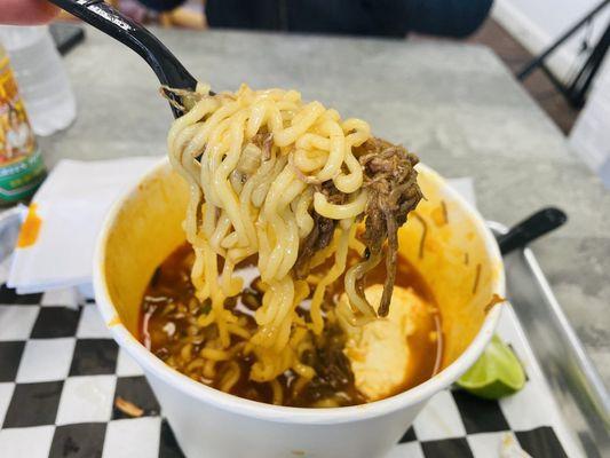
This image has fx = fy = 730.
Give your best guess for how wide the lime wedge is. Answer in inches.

0.9 inches

